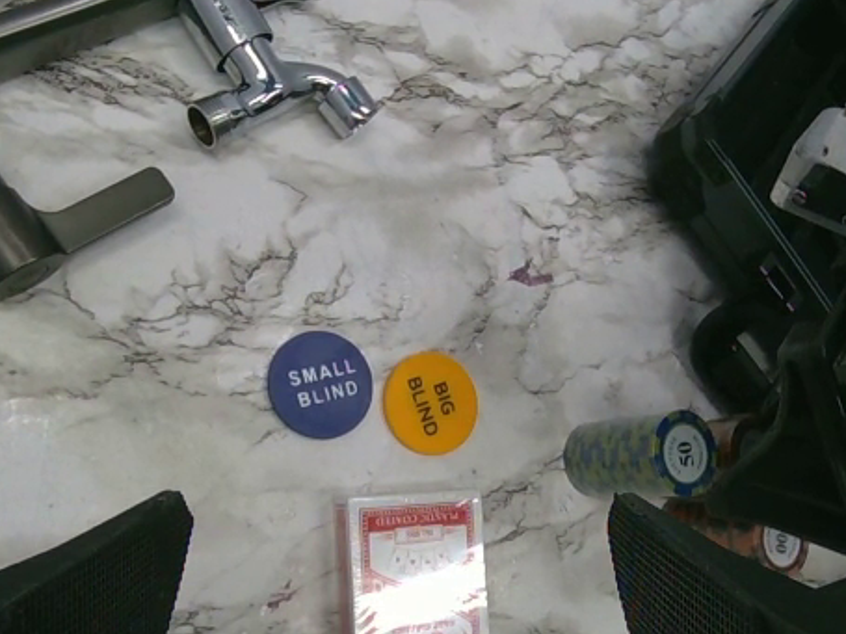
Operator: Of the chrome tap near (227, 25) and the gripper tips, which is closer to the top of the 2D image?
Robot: The chrome tap near (227, 25) is closer to the top edge than the gripper tips.
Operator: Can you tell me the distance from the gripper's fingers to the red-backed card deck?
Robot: I'd put it at 17.2 cm.
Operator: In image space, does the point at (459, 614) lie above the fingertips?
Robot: No.
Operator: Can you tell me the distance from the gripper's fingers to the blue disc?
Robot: I'd put it at 18.1 cm.
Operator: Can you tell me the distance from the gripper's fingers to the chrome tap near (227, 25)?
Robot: I'd put it at 24.4 cm.
